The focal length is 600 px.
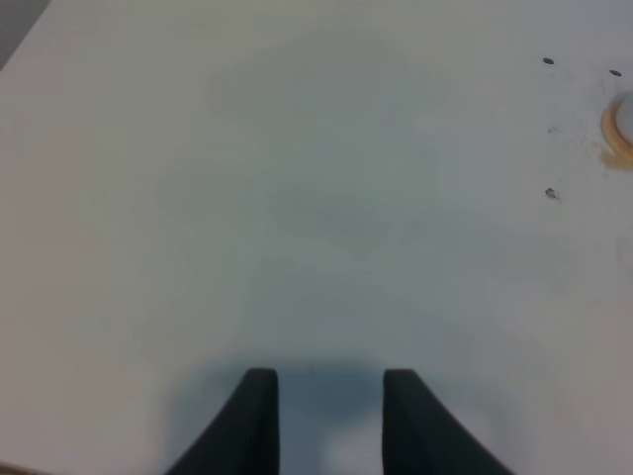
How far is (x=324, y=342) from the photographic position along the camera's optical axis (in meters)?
0.345

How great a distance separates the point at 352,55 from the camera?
0.479 meters

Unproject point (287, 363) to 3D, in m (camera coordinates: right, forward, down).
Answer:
(-0.019, 0.337, 0.069)

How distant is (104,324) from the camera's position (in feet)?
1.124

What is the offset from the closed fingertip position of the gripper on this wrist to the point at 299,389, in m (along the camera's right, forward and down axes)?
(-0.016, 0.206, 0.051)

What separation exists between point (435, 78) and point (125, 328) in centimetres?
29.5

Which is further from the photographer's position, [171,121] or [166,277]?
[171,121]

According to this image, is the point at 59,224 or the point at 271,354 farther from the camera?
the point at 59,224

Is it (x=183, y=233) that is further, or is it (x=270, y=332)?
(x=183, y=233)

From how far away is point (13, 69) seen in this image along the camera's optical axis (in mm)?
452

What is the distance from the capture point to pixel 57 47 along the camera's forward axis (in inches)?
18.46

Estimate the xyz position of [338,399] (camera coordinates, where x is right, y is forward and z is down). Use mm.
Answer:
(9, 328, 86)

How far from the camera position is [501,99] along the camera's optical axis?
46.0 cm

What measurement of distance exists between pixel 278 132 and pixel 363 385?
194mm

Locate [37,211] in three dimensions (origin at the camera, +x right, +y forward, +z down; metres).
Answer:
(-0.180, 0.382, -0.019)

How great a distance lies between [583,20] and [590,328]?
294mm

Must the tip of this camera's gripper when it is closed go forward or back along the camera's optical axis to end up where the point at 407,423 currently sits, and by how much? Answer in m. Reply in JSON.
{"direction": "back", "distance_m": 0.026}

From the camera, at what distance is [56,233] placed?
0.374 metres

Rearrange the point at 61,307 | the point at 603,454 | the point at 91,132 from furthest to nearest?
the point at 91,132
the point at 61,307
the point at 603,454

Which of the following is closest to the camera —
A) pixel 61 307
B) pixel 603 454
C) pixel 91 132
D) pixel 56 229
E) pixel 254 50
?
pixel 603 454

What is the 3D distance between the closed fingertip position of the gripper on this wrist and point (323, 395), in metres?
0.212

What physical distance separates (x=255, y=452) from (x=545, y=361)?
11.43 inches

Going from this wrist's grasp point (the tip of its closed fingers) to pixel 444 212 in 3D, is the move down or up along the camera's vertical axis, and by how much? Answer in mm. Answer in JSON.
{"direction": "up", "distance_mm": 49}

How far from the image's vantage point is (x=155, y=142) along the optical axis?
1.374 feet

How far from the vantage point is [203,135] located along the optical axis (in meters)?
0.425

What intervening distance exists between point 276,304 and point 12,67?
28.2cm

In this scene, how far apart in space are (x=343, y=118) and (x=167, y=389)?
0.229 metres
